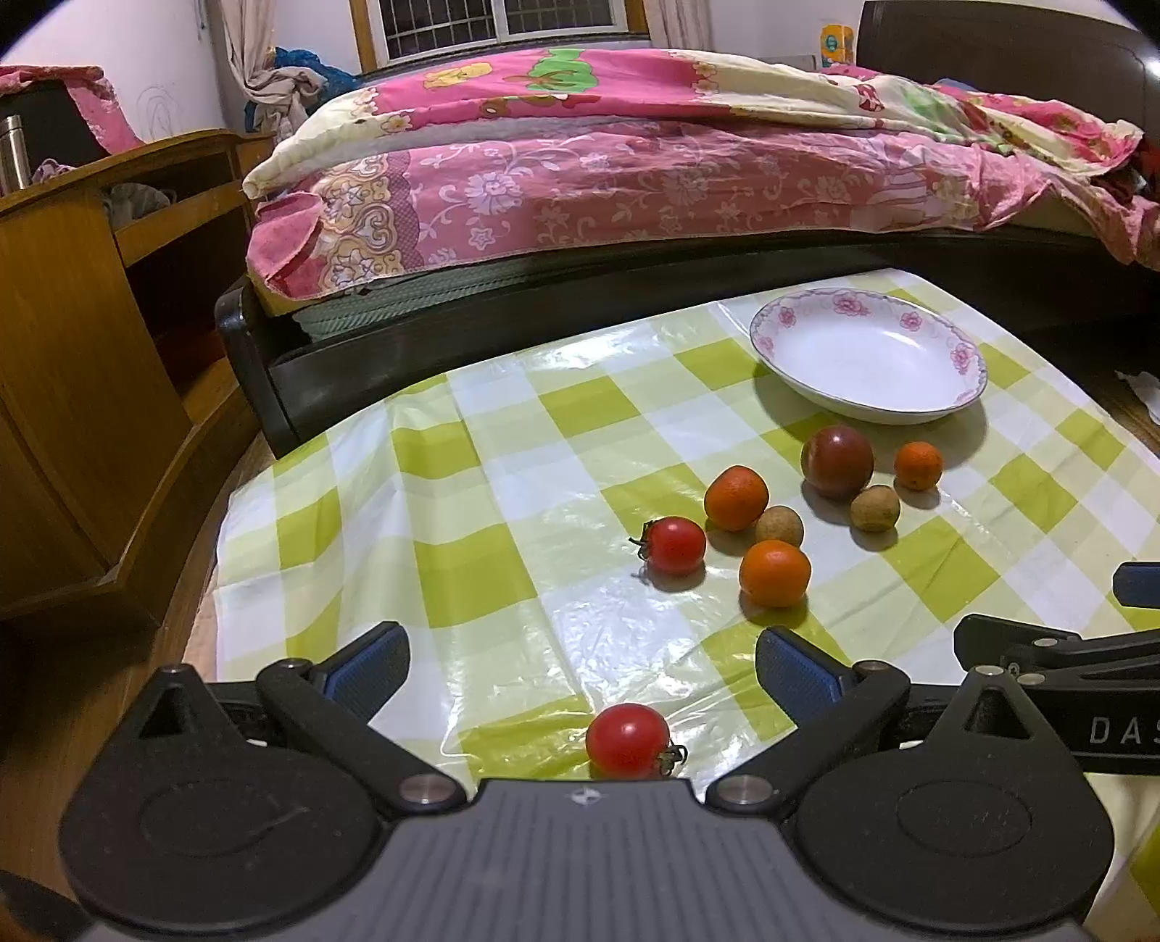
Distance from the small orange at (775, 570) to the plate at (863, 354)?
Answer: 24.5 cm
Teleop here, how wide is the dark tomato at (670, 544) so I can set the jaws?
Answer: Approximately 3.2 cm.
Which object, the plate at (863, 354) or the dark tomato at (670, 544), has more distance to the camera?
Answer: The plate is the farther one.
